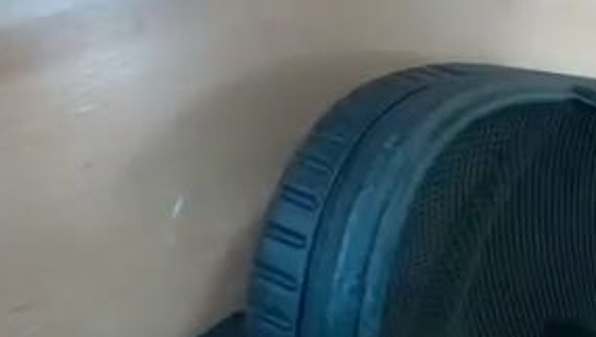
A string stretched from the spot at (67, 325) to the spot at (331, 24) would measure 49 millimeters.
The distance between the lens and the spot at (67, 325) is 74 millimeters.
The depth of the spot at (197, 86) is 78 millimeters.
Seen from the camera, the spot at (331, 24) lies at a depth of 90 millimeters.
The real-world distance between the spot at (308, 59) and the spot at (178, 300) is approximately 35 millimeters.
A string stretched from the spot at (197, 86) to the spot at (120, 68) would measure 9 millimeters.
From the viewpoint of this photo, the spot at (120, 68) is 72 millimeters away.
